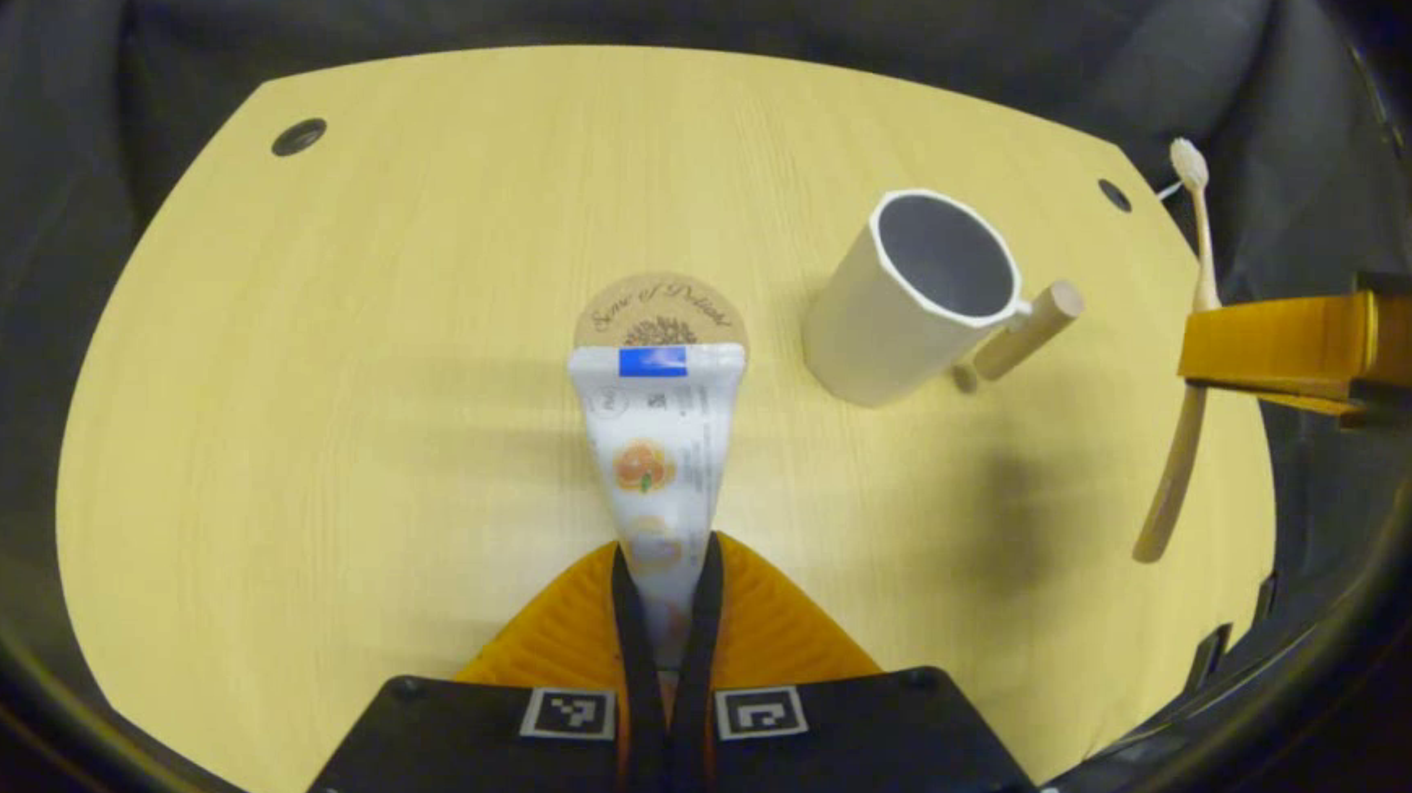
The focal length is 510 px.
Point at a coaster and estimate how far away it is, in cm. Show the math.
Position in the image: (660, 314)
Endpoints: (584, 311), (732, 306)
Span in pixels = √((732 - 584)² + (311 - 306)²) = 148 px
True span ≈ 9.2 cm
Distance from the camera = focal length · true span / span in pixels = 510 · 9.2 / 148 = 31.7 cm
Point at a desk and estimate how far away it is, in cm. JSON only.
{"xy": [356, 385], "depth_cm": 27.0}
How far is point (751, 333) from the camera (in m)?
0.32
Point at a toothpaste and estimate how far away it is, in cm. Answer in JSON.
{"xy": [660, 436], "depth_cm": 13.5}
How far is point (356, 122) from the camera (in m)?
0.42
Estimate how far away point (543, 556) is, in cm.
22.9
